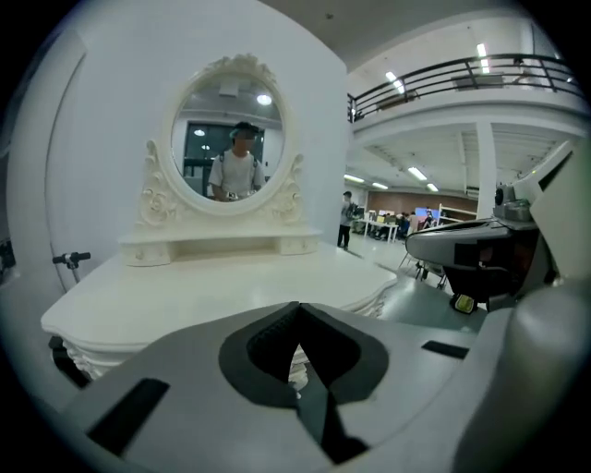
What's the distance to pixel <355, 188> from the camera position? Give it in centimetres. 430.0 centimetres.
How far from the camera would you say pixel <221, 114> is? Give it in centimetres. 41.1 centimetres.
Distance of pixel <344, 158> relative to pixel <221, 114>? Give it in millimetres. 693 millimetres.
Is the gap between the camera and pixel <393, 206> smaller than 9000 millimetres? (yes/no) Yes.
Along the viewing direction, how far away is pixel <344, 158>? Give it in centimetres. 76.7 centimetres.
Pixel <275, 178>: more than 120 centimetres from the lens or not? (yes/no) No.
